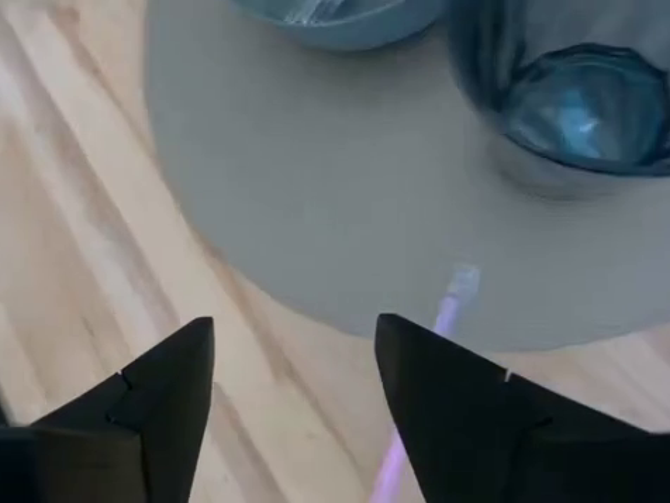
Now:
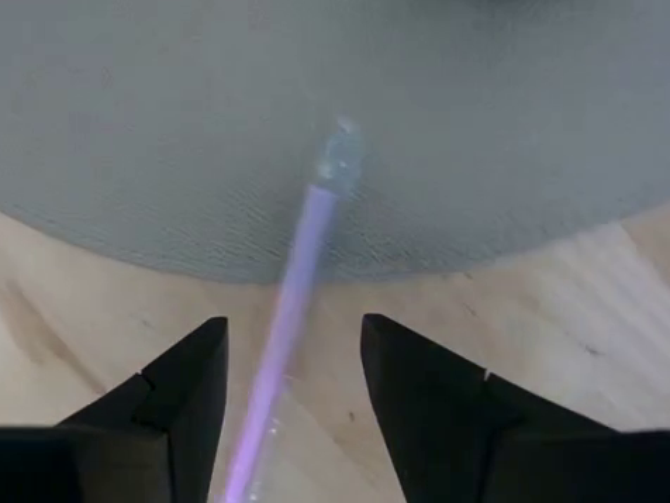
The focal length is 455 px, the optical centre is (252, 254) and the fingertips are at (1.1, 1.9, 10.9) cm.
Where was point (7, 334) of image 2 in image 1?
[262, 361]
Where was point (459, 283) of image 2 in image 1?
[537, 359]
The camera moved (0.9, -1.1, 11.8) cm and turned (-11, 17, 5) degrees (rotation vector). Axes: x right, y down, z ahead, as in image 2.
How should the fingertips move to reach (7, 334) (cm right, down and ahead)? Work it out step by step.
In image 1: (262, 361)
Lens distortion: small
Without the rotation = (262, 361) rotated by (11, -17, -5) degrees = (131, 278)
Parallax in x = 131 - 7 = 124 px
Pixels from centre = 131 - 252 = -121 px
Depth = (focal length · move right - pixels from centre · move ahead) / parallax = (455 · 0.9 - (-121) · 11.8) / 124 = (409.5 - (-1427.8)) / 124 = 1837.3 / 124 = 14.8 cm
Right of the camera = (x - centre x) · depth / focal length = (7 - 252) · 14.8 / 455 = -8.0 cm
Down from the camera = (y - centre y) · depth / focal length = (334 - 254) · 14.8 / 455 = 2.6 cm
Offset = (right, down, depth) - fingertips = (-8.0, 2.6, 14.8) - (1.1, 1.9, 10.9) = (-9.1, 0.7, 3.9) cm
Between the fingers? no
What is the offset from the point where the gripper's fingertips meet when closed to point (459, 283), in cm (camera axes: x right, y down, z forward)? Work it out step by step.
In image 1: (537, 359)
Lens distortion: small
Without the rotation = (537, 359) rotated by (11, -17, -5) degrees = (374, 246)
Parallax in x = 374 - 459 = -85 px
Pixels from centre = 374 - 252 = 122 px
Depth = (focal length · move right - pixels from centre · move ahead) / parallax = (455 · 0.9 - 122 · 11.8) / (-85) = (409.5 - 1439.6) / (-85) = -1030.1 / (-85) = 12.1 cm
Right of the camera = (x - centre x) · depth / focal length = (459 - 252) · 12.1 / 455 = 5.5 cm
Down from the camera = (y - centre y) · depth / focal length = (283 - 254) · 12.1 / 455 = 0.8 cm
Offset = (right, down, depth) - fingertips = (5.5, 0.8, 12.1) - (1.1, 1.9, 10.9) = (4.4, -1.1, 1.2) cm
Between the fingers? maybe
